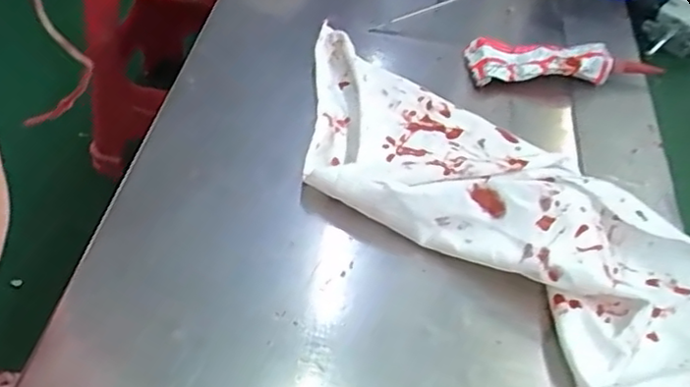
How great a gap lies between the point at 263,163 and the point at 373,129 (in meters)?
0.060

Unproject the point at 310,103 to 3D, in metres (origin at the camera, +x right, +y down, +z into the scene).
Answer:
(-0.019, -0.049, 0.356)

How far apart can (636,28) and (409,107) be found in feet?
0.680

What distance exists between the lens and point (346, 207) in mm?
300

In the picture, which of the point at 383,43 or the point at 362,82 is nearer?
the point at 362,82

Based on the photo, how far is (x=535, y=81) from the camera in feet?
1.251

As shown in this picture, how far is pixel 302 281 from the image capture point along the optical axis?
279 millimetres

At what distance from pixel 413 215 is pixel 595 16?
0.847 feet

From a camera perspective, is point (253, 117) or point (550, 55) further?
point (550, 55)

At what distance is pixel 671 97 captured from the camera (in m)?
0.447

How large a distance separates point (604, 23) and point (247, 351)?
349 millimetres

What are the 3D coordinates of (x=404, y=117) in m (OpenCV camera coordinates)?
(0.031, -0.040, 0.347)

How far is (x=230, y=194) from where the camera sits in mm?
311

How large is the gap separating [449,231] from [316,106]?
4.28 inches

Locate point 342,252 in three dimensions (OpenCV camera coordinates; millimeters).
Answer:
(-1, 26, 289)

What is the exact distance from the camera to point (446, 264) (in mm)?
287

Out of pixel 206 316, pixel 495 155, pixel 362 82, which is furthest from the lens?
pixel 362 82

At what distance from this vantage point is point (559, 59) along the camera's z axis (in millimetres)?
383

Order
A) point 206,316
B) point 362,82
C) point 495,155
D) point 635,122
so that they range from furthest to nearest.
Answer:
1. point 635,122
2. point 362,82
3. point 495,155
4. point 206,316

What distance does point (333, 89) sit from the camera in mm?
363

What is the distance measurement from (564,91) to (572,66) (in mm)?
15

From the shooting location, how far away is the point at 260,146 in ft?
1.096

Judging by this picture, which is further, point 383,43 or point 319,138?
point 383,43
